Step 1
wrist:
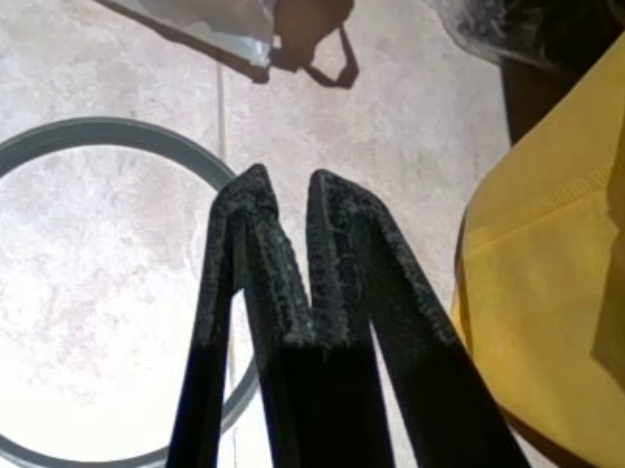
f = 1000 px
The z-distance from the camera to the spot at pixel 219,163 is 71.5 centimetres.
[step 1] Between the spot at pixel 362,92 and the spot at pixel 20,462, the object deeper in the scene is the spot at pixel 362,92.
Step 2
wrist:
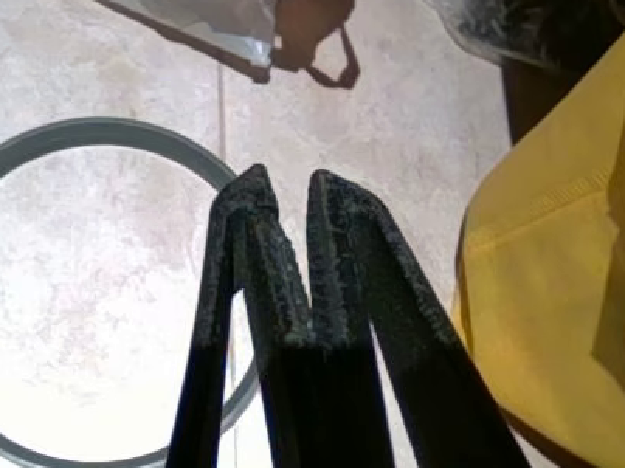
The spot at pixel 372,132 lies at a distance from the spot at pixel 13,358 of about 30.7 centimetres.
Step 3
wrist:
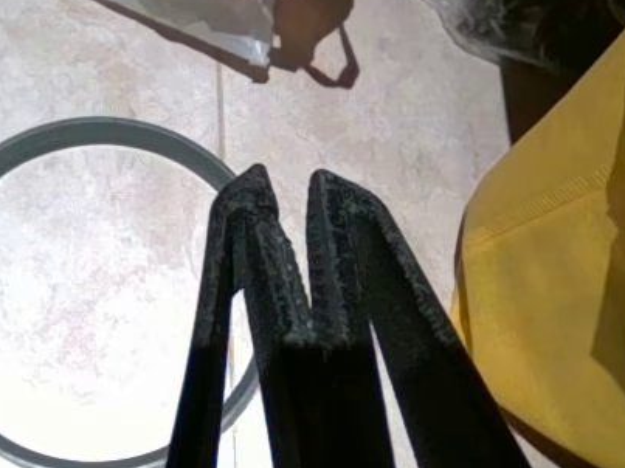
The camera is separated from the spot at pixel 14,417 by 65.5 centimetres.
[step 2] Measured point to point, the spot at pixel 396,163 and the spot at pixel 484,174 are 6.7 centimetres apart.
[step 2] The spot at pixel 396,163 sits 74.5 centimetres from the camera.
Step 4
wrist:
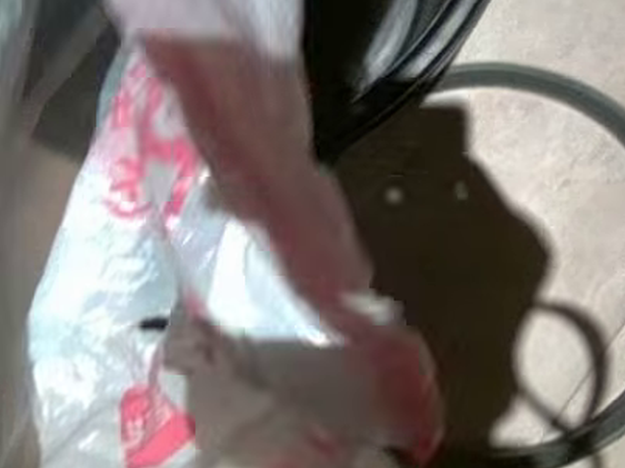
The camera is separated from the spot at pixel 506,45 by 63.0 centimetres.
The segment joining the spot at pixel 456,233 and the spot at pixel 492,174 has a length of 4.3 centimetres.
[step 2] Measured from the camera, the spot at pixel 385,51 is 76.9 centimetres away.
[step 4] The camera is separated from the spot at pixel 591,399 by 63.5 centimetres.
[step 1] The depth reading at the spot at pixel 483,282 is 67.6 centimetres.
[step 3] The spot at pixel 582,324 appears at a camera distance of 60.1 centimetres.
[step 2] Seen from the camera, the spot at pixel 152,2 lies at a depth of 70.5 centimetres.
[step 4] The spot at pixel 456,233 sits 63.7 centimetres from the camera.
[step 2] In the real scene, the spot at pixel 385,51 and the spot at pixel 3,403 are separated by 38.1 centimetres, point to point.
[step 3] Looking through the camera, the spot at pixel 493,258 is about 66.3 centimetres away.
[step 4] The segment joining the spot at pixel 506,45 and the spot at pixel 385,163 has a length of 10.3 centimetres.
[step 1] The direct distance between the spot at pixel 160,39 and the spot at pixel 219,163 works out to 11.4 centimetres.
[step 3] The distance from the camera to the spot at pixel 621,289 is 57.0 centimetres.
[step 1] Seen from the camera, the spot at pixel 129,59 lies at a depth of 74.0 centimetres.
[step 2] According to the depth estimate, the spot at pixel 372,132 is 74.9 centimetres from the camera.
